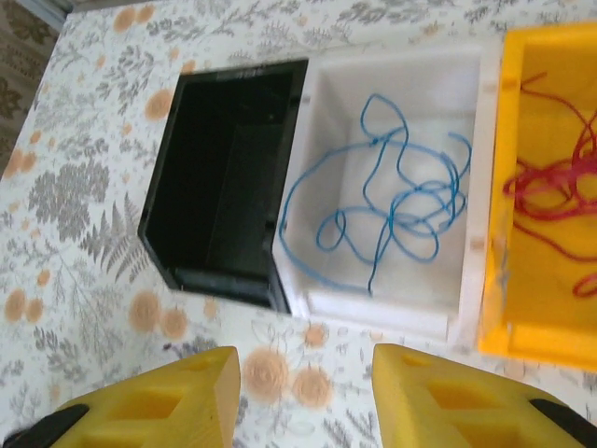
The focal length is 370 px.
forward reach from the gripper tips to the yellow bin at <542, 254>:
13.4 centimetres
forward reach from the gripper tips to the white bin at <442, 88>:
19.3 centimetres
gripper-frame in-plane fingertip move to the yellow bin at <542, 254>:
Right 15.7 centimetres; down 4.6 centimetres
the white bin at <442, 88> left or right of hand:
Right
